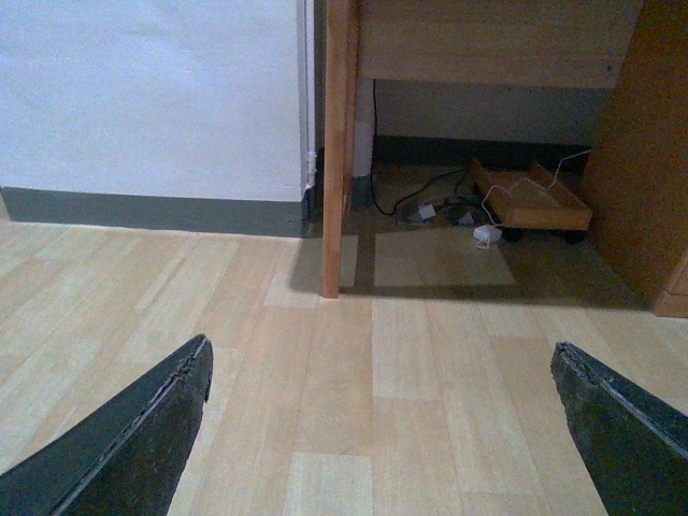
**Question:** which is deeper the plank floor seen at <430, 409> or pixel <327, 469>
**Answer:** The plank floor seen at <430, 409>

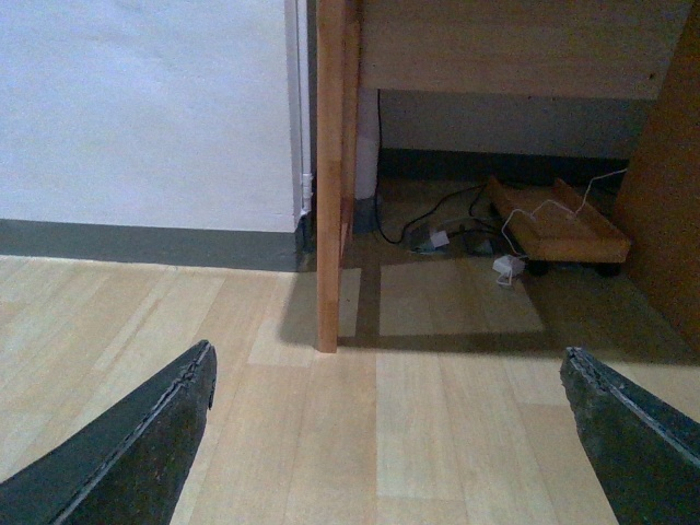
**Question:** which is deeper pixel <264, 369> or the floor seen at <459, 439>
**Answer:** Pixel <264, 369>

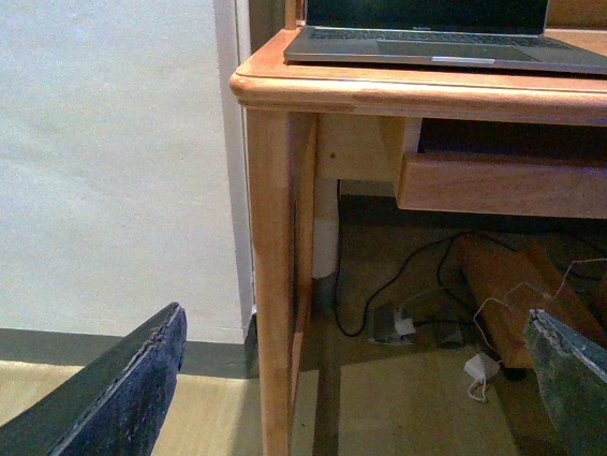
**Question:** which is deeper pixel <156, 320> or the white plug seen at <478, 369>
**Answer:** The white plug seen at <478, 369>

